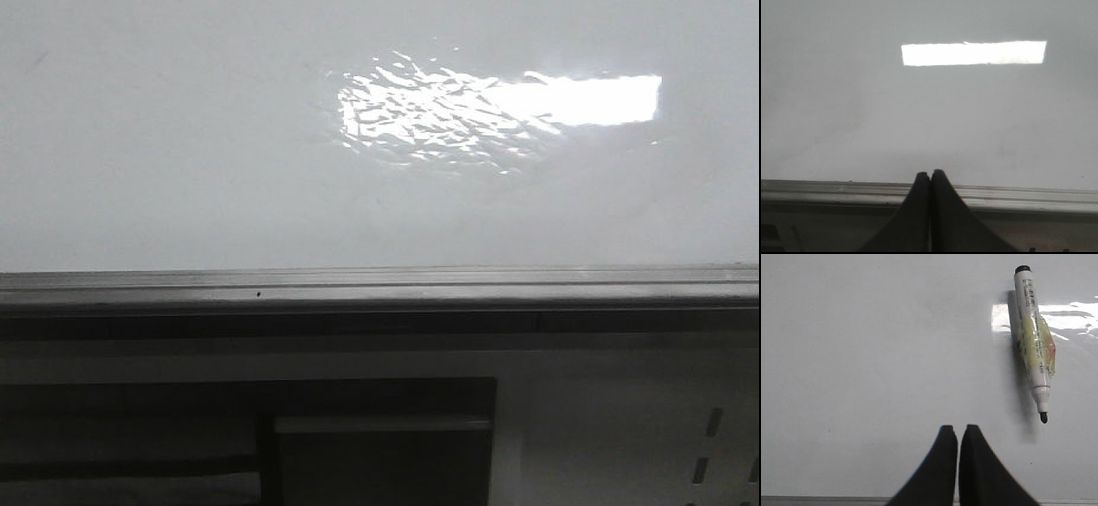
What distance along the pointing axis separates the jaws from the white marker located at (x=1035, y=341)? Answer in inches.
Still 6 inches.

How far is it, along the gripper's heading, from the fingertips to the whiteboard located at (x=864, y=341)? Answer in inches.
Something like 7 inches.

Is the whiteboard located at (x=864, y=341) on the left or right of the gripper as seen in the photo?
left

